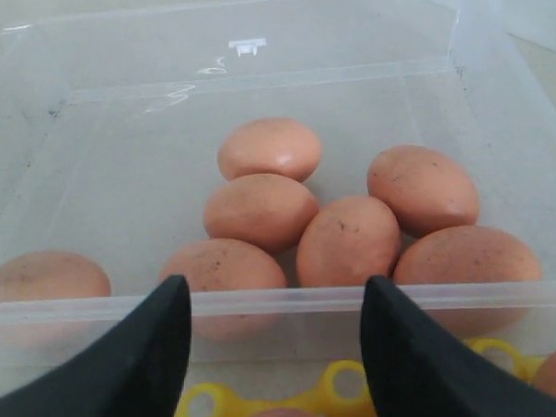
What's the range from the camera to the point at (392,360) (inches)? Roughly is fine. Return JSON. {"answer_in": 4}
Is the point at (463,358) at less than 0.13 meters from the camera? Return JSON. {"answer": true}
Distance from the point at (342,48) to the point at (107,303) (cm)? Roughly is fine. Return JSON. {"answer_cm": 26}
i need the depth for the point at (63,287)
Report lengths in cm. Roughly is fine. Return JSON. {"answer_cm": 20}
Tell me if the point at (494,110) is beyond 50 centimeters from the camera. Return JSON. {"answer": false}
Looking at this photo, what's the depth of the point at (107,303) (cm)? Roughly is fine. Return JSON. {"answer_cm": 17}
